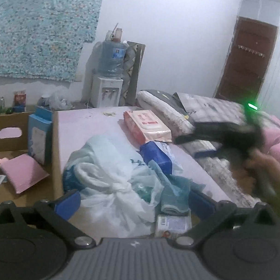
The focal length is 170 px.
**Question:** How far does the pink bed at pixel [87, 125] sit from the pink wipes pack at pixel [146, 127]? I need it in cm. Digits only.
**Answer:** 21.8

**Question:** The point at [29, 42] vs the cardboard box at pixel [56, 141], which is nearer the lens?
**Answer:** cardboard box at pixel [56, 141]

**Question:** Roughly how much farther back than the teal towel at pixel [175, 193] is the pink bed at pixel [87, 125]? I need it in cm. Digits only.
**Answer:** 28.0

**Question:** How far back from the lens is the blue-and-white soft pack at pixel [157, 156]? I need it in cm. Digits only.
**Answer:** 44.0

**Question:** how far away is the pink wipes pack at pixel [146, 127] from the camera in this shot
I need it in cm. Digits only.
**Answer:** 56.8

**Question:** Say the depth of the small pink pillow at pixel [24, 173]. I need it in cm. Digits only.
**Answer:** 31.1

